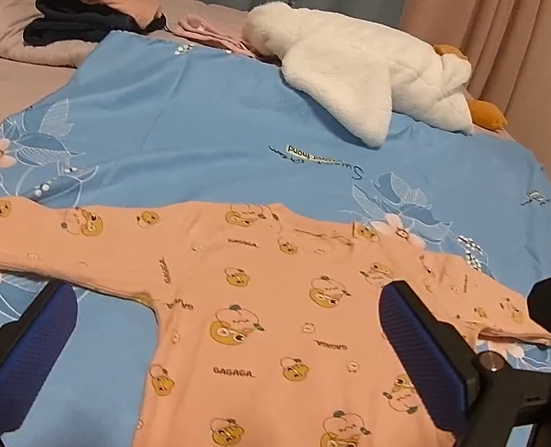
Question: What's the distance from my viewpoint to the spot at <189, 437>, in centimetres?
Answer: Around 22.6 centimetres.

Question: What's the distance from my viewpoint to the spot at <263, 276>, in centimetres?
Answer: Around 38.0 centimetres.

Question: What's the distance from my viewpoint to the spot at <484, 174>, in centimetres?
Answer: Around 70.6 centimetres.

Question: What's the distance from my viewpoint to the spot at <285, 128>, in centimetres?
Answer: Around 65.6 centimetres.

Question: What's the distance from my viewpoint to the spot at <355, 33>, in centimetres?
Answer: Around 68.7 centimetres.

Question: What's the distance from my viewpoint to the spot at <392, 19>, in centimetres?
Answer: Around 129.6 centimetres.

